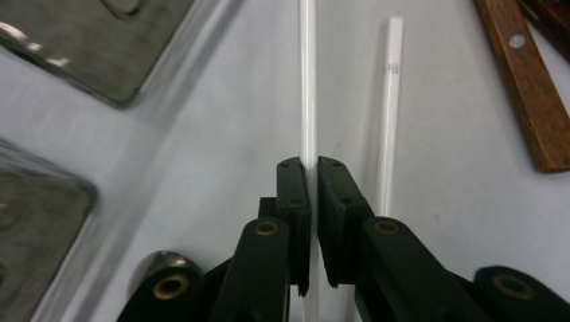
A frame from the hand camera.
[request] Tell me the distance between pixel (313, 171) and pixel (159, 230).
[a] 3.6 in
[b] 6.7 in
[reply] a
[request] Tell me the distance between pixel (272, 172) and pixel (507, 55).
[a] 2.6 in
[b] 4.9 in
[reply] b
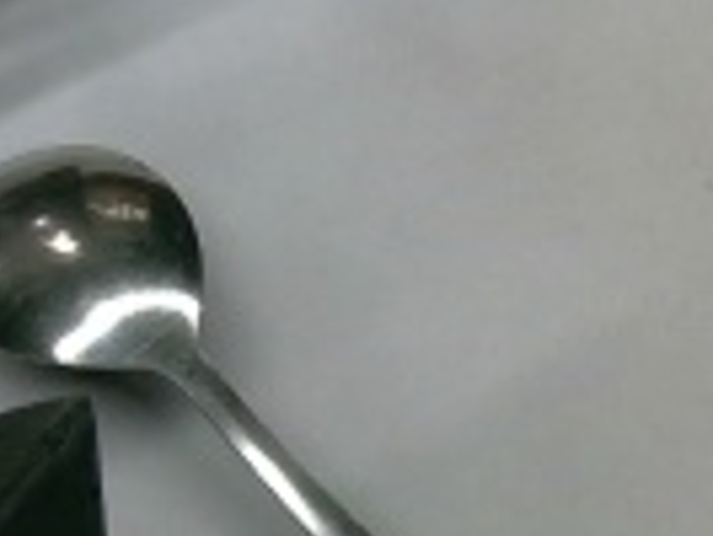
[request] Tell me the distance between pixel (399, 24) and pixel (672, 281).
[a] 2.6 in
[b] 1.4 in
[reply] a
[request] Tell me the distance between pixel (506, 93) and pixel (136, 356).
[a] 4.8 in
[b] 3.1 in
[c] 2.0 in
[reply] b
